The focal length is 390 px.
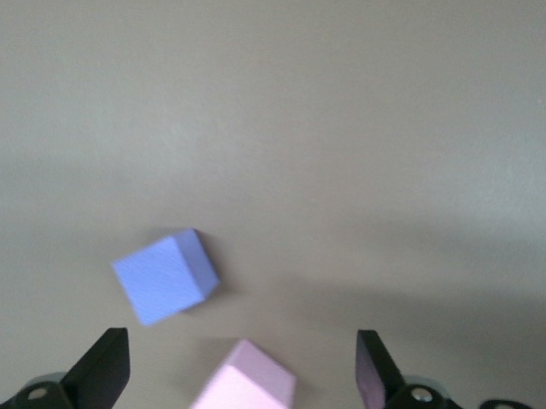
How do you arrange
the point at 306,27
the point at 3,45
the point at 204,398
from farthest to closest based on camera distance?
the point at 3,45 > the point at 306,27 > the point at 204,398

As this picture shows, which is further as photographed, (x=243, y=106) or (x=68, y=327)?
(x=68, y=327)

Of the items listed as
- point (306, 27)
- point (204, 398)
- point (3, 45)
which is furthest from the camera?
point (3, 45)

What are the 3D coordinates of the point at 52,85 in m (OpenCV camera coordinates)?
(-0.222, -0.120, 0.382)

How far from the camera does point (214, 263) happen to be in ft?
1.248

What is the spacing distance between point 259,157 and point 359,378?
0.833 feet

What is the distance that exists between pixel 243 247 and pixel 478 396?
10.42 inches

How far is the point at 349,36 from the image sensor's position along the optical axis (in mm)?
354

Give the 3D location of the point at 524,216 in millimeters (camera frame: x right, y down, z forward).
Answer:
(228, 11, 352)

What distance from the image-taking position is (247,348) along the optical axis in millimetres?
368

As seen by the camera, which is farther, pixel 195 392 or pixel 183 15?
pixel 195 392

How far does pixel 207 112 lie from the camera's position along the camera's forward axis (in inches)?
14.58

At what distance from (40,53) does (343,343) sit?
0.416m

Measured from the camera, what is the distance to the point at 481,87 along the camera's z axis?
13.67 inches

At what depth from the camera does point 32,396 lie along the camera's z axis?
0.332 ft

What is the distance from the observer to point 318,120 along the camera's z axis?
36.2 cm

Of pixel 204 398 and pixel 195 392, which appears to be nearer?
pixel 204 398

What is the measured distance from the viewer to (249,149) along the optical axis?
0.370m

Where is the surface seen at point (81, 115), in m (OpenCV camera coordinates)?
(-0.192, -0.089, 0.382)

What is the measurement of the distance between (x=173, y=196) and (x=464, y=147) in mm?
277

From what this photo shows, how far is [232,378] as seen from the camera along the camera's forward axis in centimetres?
32.3

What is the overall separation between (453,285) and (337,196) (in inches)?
5.37

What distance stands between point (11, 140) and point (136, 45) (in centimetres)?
16.3
